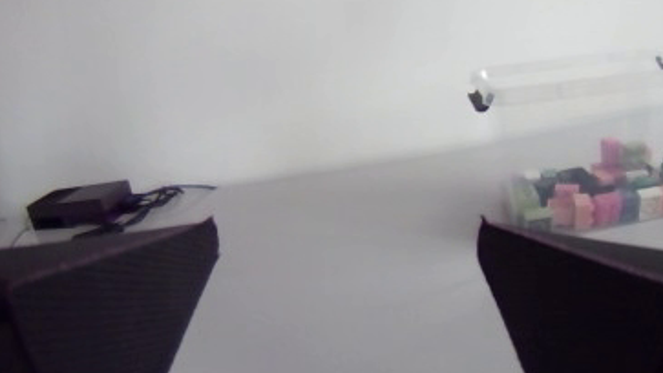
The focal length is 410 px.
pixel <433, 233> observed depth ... 50.2 cm
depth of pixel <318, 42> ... 74.2 cm
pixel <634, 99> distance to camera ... 31.8 cm
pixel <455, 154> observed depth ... 76.2 cm
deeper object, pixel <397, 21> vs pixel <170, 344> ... pixel <397, 21>
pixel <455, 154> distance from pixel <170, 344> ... 73.8 cm
